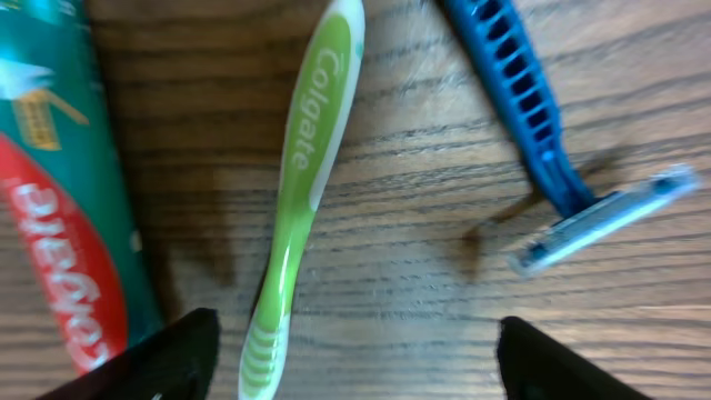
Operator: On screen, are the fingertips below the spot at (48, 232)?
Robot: yes
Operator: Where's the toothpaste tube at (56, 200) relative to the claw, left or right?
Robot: left
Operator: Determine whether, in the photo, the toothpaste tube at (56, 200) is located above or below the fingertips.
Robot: above
